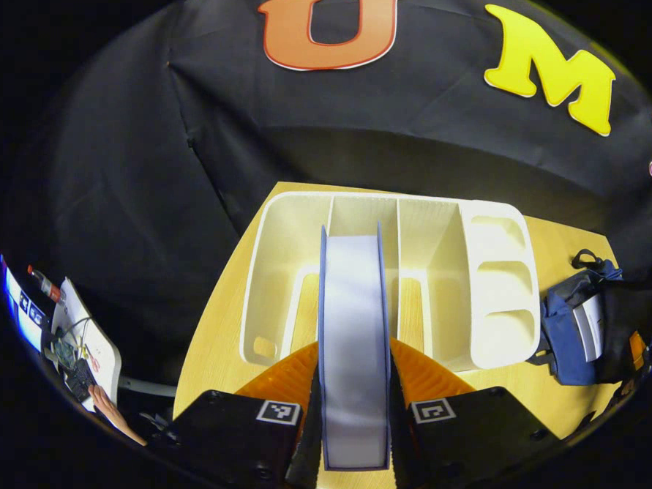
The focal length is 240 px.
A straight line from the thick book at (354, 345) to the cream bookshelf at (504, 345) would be 216mm long.
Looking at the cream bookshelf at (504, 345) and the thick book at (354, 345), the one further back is the cream bookshelf.
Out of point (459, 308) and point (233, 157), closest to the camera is point (459, 308).
